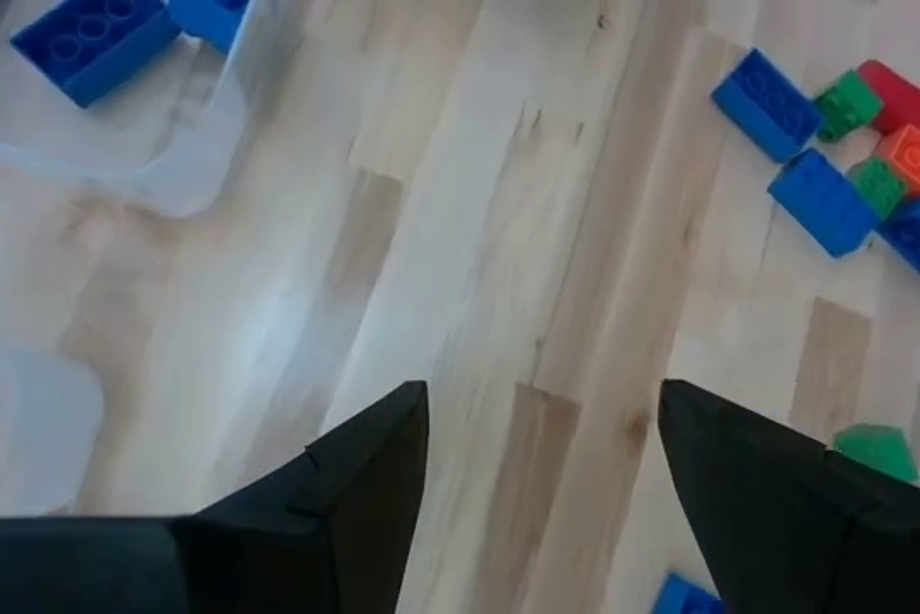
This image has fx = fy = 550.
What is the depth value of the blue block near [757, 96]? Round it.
About 13 in.

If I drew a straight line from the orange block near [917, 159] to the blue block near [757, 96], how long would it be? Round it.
~5 in

